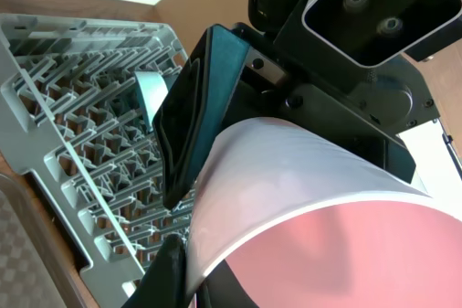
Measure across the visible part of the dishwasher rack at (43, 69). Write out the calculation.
Actual size ≈ 39.9 cm
Edge pixels: (38, 16), (177, 233)
Size in the image = √((177 − 38)² + (233 − 16)²) = 258 px
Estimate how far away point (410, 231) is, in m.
0.087
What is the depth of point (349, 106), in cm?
14.8
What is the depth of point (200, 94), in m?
0.118
